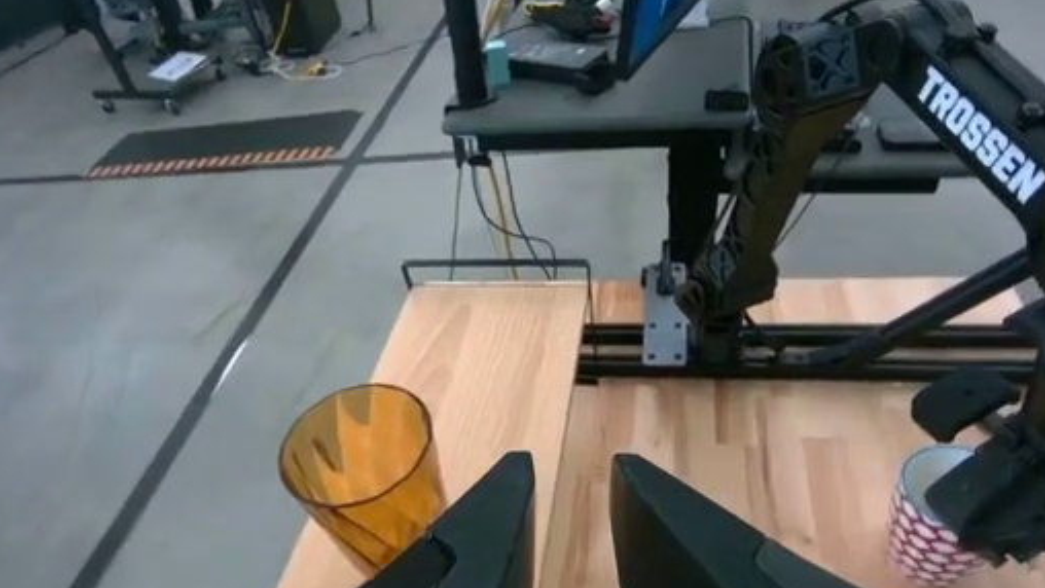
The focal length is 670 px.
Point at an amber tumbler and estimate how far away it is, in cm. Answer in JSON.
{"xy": [363, 471], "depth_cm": 42.2}
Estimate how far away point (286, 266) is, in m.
2.67
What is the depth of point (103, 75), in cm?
466.8
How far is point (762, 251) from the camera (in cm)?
63.4
